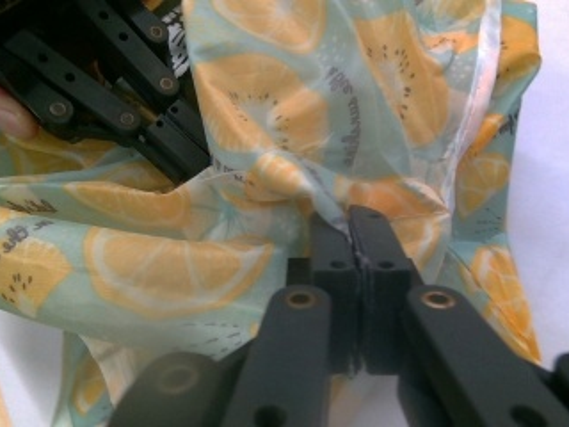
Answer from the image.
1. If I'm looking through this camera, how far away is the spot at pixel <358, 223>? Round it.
9 centimeters
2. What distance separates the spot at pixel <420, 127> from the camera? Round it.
12 centimeters
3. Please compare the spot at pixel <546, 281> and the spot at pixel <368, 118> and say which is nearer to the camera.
the spot at pixel <368, 118>
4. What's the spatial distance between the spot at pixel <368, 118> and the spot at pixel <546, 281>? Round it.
11 centimeters
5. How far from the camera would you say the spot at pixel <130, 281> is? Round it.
10 centimeters
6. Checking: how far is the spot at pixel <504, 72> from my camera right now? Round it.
15 centimeters
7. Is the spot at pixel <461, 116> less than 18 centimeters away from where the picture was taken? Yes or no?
yes
